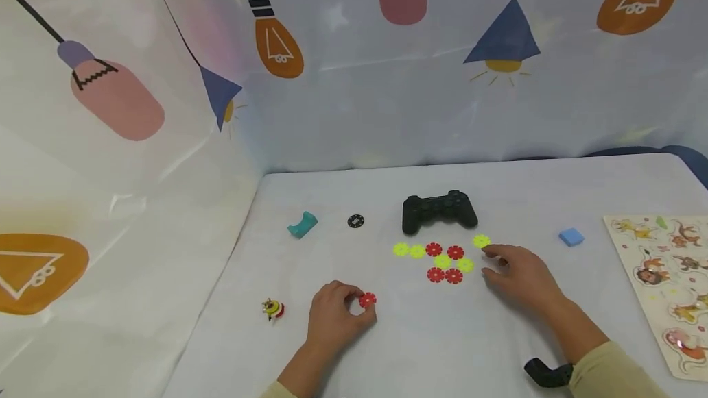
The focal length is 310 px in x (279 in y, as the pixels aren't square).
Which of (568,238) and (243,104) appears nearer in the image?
(568,238)

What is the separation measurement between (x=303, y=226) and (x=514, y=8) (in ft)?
1.976

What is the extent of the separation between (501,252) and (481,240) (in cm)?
9.0

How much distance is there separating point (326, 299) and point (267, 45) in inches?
20.70

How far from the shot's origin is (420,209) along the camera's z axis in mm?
646

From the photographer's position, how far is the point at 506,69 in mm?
552

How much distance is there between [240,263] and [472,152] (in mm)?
611

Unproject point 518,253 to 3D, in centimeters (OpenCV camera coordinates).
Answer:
(26.6, 9.8, 49.6)

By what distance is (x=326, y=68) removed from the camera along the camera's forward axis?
0.607m

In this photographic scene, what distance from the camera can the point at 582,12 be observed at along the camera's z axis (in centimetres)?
47.4

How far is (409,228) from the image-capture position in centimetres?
66.0

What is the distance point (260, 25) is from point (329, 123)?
0.815 ft

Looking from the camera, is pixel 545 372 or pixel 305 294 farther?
pixel 305 294

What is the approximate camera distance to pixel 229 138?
66.6cm

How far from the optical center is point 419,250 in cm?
63.4

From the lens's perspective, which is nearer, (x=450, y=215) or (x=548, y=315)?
(x=548, y=315)

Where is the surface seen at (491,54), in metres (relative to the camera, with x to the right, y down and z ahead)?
(0.248, -0.290, 0.540)

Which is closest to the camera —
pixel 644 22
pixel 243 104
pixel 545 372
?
pixel 545 372

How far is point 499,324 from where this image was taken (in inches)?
20.79

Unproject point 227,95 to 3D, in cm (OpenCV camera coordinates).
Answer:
(-25.6, -23.4, 64.3)

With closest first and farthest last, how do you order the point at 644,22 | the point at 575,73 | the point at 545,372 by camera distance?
the point at 545,372 → the point at 644,22 → the point at 575,73

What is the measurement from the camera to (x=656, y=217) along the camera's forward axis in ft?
1.834

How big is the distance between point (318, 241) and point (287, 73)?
39.6 cm
